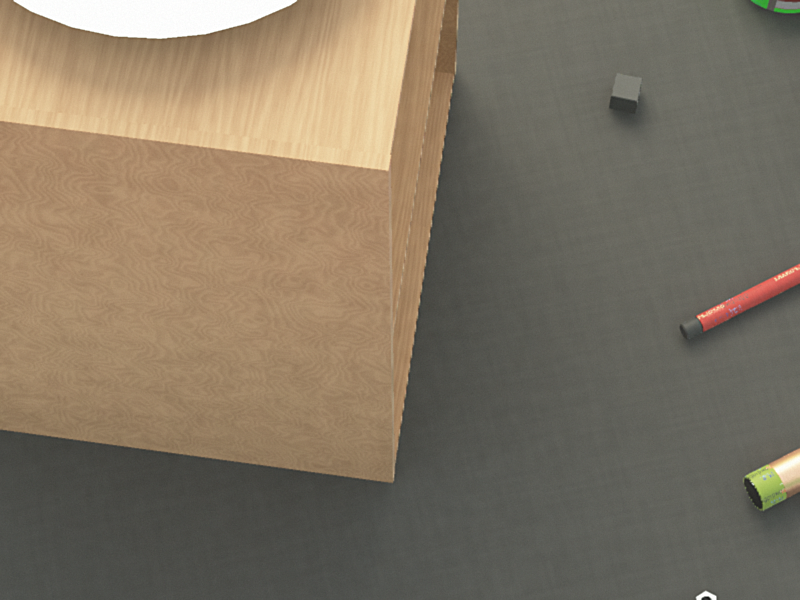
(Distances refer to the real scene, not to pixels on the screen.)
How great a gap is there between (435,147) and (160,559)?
0.360 m

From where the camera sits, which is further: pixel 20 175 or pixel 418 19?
pixel 418 19

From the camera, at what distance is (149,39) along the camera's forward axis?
1139 millimetres

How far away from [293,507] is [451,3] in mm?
366

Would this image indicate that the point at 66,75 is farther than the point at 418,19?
No

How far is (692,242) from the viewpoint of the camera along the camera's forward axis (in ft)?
5.317

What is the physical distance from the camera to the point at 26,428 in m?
1.556

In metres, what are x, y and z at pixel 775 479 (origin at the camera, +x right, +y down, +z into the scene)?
(0.253, 0.121, 1.523)

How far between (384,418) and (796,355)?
32.7 cm

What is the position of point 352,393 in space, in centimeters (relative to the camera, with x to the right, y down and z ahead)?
(-2.9, 5.8, 140.1)

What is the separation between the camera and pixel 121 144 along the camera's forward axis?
1.125 meters

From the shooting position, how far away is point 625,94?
1646 mm

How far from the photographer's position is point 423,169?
5.363 feet

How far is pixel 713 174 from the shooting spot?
5.387 feet

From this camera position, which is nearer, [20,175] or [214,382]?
[20,175]

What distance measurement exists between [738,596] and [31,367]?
0.494 m

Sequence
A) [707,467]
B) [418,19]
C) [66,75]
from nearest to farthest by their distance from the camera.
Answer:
[66,75] → [418,19] → [707,467]

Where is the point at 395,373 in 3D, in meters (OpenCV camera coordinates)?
(-0.003, 0.051, 1.572)

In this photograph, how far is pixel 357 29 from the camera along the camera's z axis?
1141 mm

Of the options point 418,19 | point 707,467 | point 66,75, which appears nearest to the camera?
point 66,75

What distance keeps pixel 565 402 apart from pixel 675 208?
171 millimetres

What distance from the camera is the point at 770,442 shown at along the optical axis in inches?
61.45

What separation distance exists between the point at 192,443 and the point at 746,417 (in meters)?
0.383
